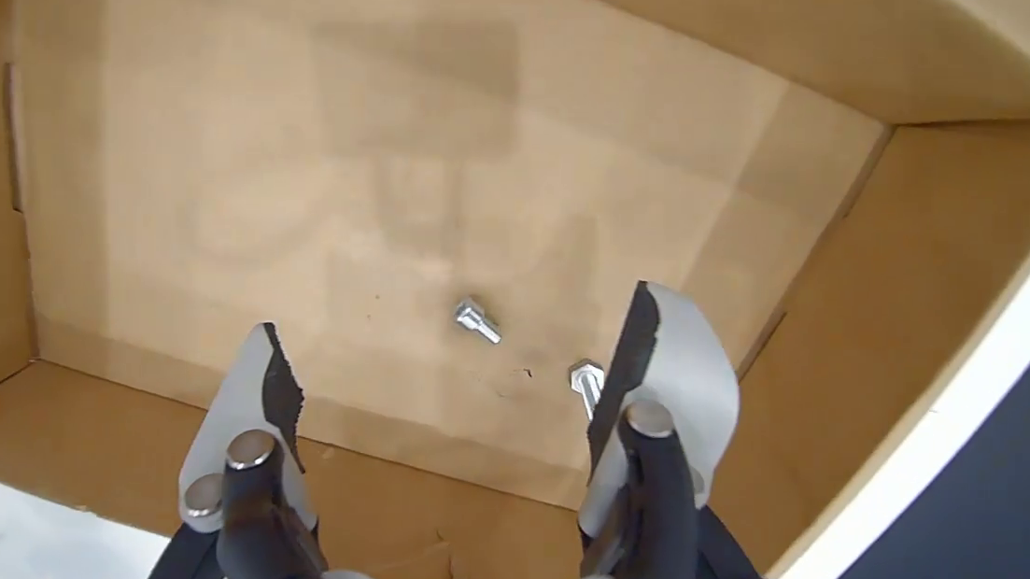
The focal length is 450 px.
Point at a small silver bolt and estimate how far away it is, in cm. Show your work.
Position in the image: (468, 314)
Endpoints: (457, 305), (500, 341)
Size in the image = sqrt((500 - 457)^2 + (341 - 305)^2) = 56 px
Physical size: about 2.3 cm
Depth = focal length * physical size / size in the image = 450 * 2.3 / 56 = 18.5 cm
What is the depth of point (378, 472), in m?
0.206
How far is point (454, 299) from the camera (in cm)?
18.2
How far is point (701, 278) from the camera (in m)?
0.171
